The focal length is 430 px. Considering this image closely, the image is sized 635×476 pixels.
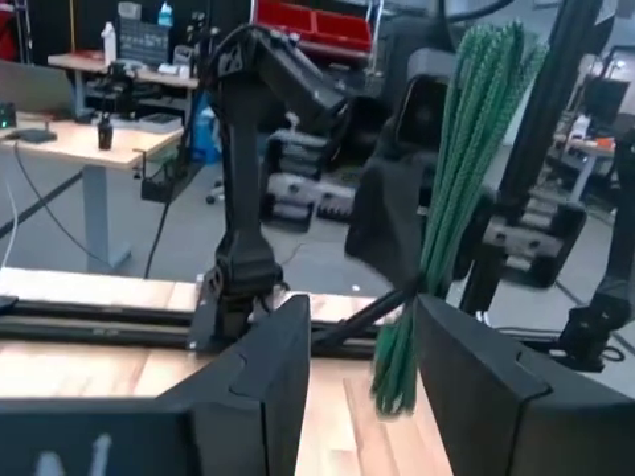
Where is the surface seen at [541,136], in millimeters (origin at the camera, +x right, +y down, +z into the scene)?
(285, -129, 537)

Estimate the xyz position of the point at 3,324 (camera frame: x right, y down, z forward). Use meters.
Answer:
(-0.436, 0.120, 0.597)

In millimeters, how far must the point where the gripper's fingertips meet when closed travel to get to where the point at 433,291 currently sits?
71

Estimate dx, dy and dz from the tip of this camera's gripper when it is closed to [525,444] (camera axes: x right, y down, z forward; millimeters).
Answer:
(16, 8, -53)

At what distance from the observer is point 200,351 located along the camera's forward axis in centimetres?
61.1

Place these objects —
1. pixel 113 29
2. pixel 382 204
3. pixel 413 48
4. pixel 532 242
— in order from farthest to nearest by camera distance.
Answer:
pixel 113 29, pixel 413 48, pixel 532 242, pixel 382 204

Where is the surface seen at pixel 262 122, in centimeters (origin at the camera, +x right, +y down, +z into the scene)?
(-7.2, -15.3, 56.9)

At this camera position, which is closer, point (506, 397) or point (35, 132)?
point (506, 397)

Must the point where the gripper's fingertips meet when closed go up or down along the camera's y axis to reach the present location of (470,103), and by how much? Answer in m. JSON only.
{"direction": "up", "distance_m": 0.065}

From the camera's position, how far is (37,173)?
3.28 meters

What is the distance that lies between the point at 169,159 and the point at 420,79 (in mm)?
1941

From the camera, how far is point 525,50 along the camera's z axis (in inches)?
5.26

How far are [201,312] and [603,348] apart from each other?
679 mm

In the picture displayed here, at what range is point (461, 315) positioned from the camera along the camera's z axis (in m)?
0.09

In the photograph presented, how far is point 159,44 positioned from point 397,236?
4.92m

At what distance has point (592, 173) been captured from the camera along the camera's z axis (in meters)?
4.78

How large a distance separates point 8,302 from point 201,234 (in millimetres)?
2353

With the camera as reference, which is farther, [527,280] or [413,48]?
[413,48]

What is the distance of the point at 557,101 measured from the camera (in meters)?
0.52

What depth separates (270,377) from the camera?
0.07 metres

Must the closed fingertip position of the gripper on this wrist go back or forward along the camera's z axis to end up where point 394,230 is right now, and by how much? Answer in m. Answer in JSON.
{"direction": "forward", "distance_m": 0.093}

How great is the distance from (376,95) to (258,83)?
274 millimetres

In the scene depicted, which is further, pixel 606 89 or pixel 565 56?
pixel 606 89

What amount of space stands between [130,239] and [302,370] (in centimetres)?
281.3

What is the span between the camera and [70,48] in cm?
440.3

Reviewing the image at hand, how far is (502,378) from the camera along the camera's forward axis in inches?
2.47

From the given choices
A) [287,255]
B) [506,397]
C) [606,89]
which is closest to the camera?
[506,397]
